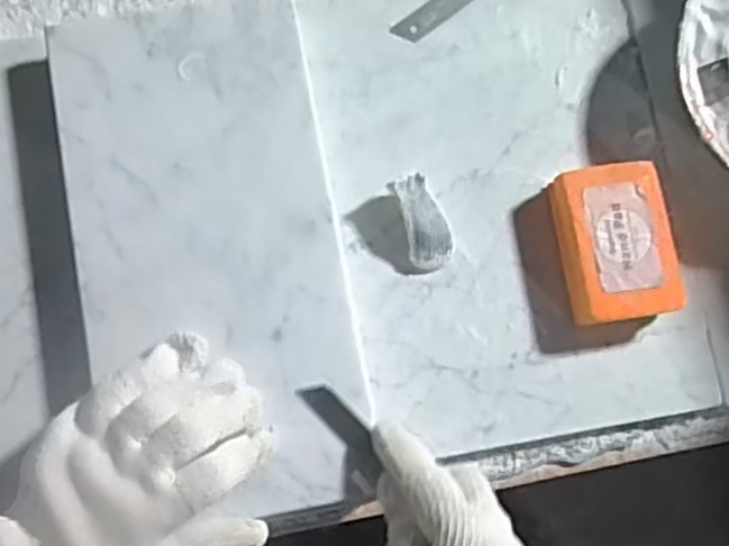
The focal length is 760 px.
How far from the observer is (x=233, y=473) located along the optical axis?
0.387m

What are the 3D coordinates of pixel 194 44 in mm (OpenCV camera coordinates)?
(-103, -139, 459)

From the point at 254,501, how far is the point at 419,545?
0.308 ft

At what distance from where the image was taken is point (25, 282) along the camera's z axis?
448 millimetres

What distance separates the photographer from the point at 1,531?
0.369 metres

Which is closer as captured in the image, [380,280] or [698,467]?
[380,280]

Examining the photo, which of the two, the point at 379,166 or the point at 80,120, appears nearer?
the point at 80,120

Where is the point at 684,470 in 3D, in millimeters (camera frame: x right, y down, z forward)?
(535, 331, 1327)

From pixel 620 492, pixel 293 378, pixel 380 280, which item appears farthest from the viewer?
pixel 620 492

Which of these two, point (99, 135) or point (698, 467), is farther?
point (698, 467)

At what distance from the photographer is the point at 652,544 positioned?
51.27 inches

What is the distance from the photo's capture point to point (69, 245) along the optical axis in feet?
1.408

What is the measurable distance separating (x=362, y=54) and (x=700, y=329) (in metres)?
0.276

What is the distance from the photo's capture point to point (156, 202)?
0.436 metres

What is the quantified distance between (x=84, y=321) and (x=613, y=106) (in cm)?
36.2

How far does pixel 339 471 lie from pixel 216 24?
0.906 feet

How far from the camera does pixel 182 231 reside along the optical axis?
17.16 inches

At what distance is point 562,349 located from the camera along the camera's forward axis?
0.482 metres

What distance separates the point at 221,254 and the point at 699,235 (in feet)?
1.002

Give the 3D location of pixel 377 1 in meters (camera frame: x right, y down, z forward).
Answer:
(0.009, -0.182, 0.516)

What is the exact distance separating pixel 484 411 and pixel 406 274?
0.313ft

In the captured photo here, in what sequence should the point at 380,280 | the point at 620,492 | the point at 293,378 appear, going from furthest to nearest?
the point at 620,492 > the point at 380,280 > the point at 293,378

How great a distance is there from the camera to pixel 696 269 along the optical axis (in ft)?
1.648
